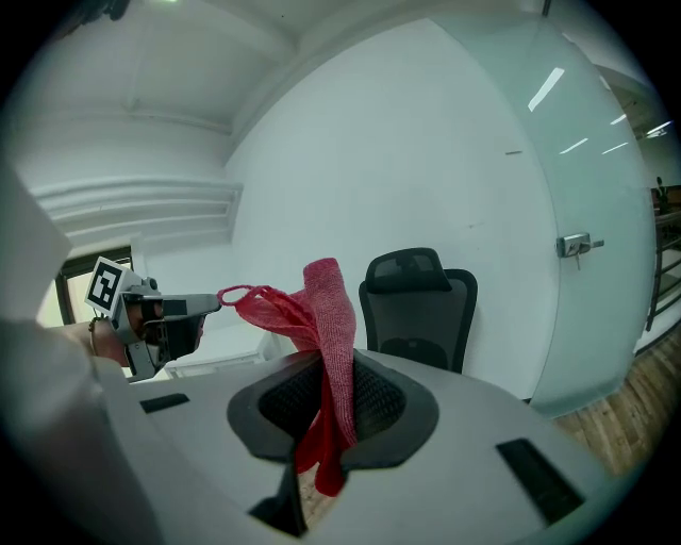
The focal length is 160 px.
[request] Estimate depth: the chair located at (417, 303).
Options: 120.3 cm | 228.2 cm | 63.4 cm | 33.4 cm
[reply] 63.4 cm
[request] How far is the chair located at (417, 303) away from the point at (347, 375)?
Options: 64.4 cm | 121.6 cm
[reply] 64.4 cm
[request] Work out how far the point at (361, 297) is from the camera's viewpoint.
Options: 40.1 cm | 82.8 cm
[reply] 82.8 cm
